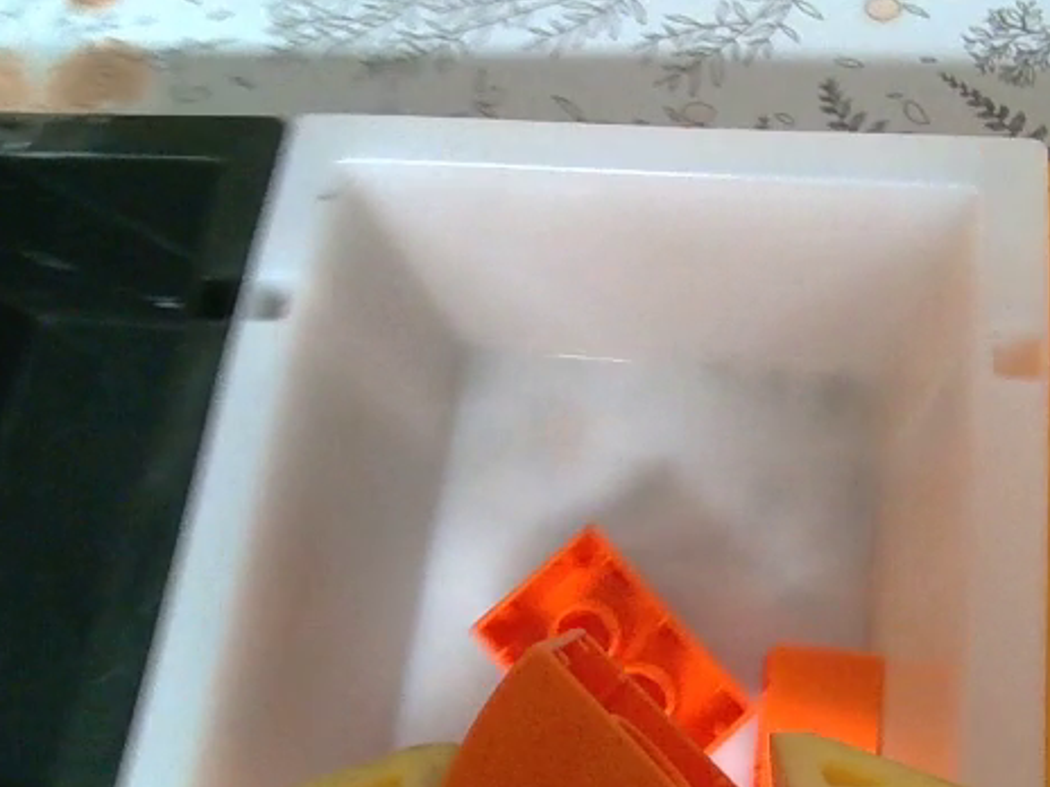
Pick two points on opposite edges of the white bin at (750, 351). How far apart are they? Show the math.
Real size ≈ 12.0 cm
Edge pixels: (195, 488), (1046, 488)
Size in the image = 1046 - 195 = 851 px
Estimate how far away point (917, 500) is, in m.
0.152
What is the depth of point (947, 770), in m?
0.115
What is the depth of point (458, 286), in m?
0.179
